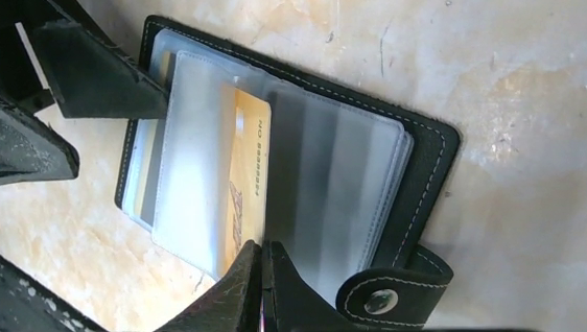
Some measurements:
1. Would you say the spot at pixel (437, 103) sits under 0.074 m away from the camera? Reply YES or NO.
NO.
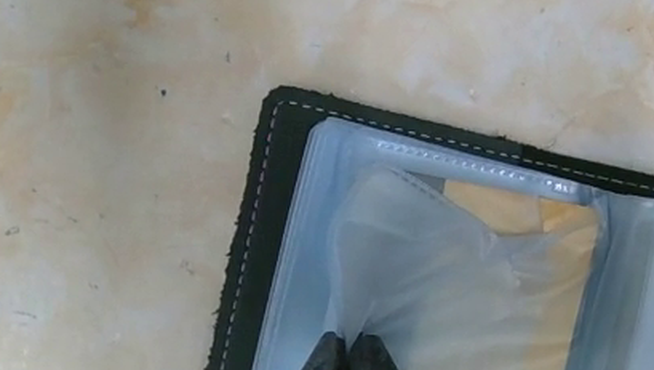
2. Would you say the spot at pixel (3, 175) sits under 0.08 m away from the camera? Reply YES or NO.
NO.
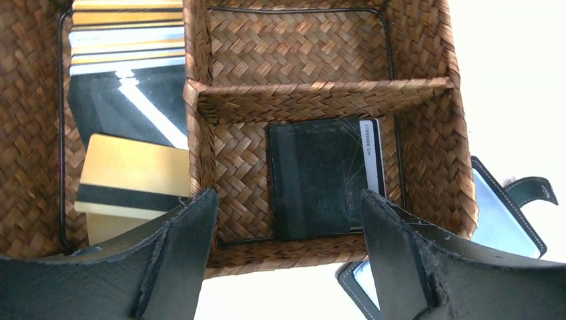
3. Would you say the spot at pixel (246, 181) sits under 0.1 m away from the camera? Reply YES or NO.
NO.
